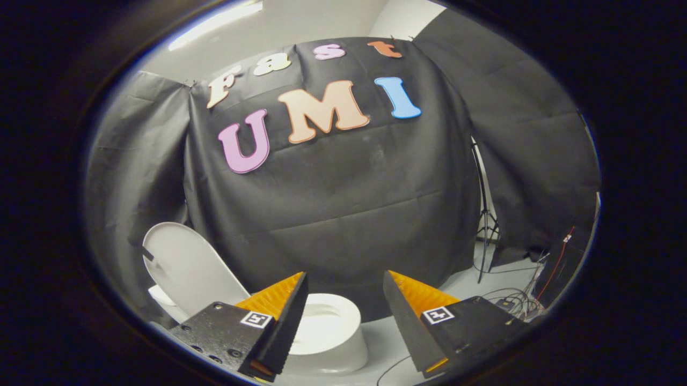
point-to-point distance the floor near (x=461, y=279)–the black cloth wall near (x=343, y=203) - 94.2 cm
real distance pixel (x=258, y=85) to pixel (x=355, y=292) - 133.0 cm
pixel (x=363, y=251) distance from pixel (x=340, y=106) - 73.3 cm
camera depth of the floor near (x=461, y=279) - 79.7 cm
the black cloth wall near (x=343, y=203) distance to camera - 68.0 cm
3D distance between pixel (x=232, y=161) and pixel (x=429, y=187) - 91.4 cm
lens-to-pixel (x=363, y=251) distance - 68.1 cm
